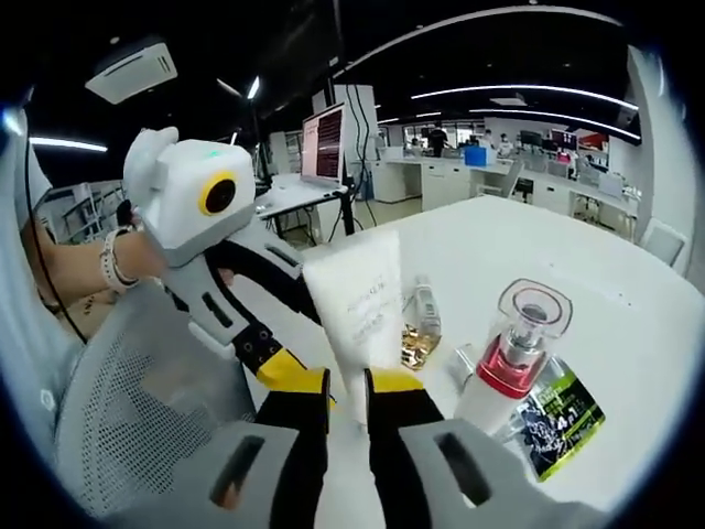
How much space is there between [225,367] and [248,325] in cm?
18.9

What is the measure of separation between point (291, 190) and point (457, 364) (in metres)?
0.679

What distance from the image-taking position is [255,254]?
0.156m

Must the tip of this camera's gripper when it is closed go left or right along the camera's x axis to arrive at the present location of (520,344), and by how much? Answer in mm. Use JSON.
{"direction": "right", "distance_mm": 70}

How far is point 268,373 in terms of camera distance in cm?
11.3

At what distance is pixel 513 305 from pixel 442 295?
284mm

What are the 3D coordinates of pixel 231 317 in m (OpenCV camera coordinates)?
(-0.070, 0.032, 0.122)

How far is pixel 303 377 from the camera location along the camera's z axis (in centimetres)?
9.8

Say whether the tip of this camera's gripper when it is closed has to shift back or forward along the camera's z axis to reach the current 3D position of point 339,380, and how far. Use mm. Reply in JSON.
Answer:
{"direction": "forward", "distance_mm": 116}

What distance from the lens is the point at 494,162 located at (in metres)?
2.437

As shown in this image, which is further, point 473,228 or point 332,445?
point 473,228

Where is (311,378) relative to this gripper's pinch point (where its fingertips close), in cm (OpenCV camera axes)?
(-2.9, -0.3, -3.1)

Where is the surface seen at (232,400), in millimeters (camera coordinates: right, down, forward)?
(-138, 160, 213)

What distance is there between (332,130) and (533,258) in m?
0.608

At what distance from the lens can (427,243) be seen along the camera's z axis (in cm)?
54.1

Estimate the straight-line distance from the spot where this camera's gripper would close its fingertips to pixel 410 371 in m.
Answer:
0.143

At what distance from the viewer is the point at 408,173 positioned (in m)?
3.538

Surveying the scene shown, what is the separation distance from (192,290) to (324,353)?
203mm

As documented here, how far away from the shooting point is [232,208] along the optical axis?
5.17 inches

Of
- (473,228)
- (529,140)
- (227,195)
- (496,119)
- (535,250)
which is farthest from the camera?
(496,119)

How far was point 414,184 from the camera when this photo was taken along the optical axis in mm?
3656

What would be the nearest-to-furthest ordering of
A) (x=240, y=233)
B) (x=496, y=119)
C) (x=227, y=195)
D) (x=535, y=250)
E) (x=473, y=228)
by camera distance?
(x=227, y=195) → (x=240, y=233) → (x=535, y=250) → (x=473, y=228) → (x=496, y=119)

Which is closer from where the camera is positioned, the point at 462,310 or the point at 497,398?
the point at 497,398

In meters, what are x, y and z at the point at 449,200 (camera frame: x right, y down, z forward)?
(1.199, -0.777, 2.537)

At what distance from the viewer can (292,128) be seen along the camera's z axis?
455.8 centimetres

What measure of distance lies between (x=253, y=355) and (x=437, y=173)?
2.944m

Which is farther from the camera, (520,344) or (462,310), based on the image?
(462,310)
